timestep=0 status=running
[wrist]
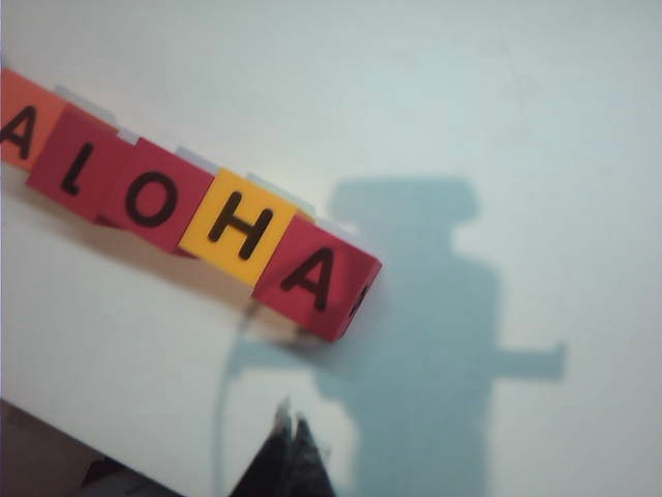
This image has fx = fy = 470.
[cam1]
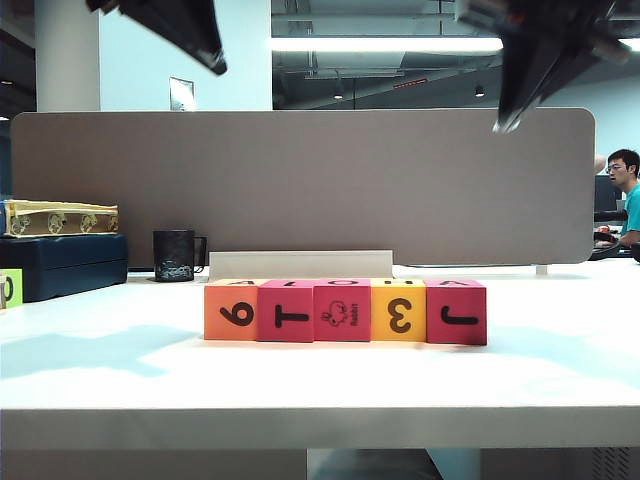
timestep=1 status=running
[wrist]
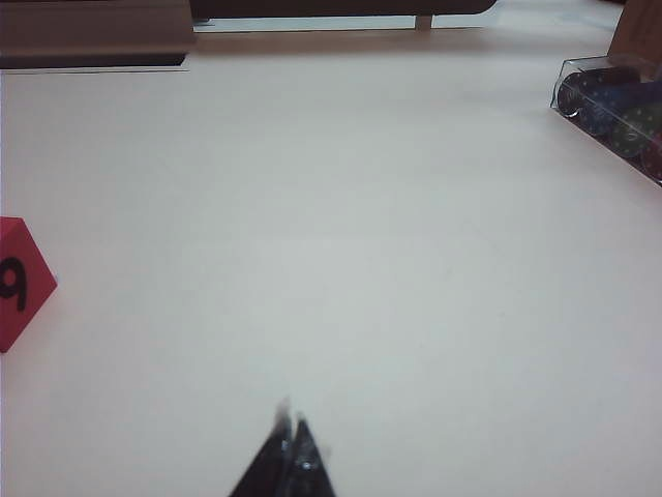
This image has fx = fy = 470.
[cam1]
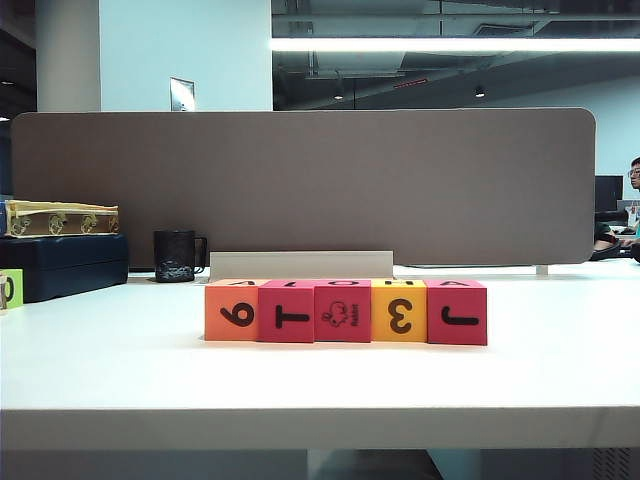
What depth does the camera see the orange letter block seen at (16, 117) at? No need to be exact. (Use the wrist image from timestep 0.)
Approx. 27 cm
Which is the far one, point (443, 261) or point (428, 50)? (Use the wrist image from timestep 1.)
Point (428, 50)
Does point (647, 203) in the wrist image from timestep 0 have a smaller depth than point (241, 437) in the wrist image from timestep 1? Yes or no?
No
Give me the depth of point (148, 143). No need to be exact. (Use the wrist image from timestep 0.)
Approx. 26 cm
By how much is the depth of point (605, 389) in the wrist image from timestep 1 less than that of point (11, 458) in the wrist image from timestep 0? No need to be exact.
89 cm
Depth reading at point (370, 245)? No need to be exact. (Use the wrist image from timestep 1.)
Approx. 31 cm
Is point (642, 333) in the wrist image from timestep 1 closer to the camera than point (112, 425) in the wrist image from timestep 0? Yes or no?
Yes
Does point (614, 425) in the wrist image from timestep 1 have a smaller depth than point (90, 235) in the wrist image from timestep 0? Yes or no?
Yes
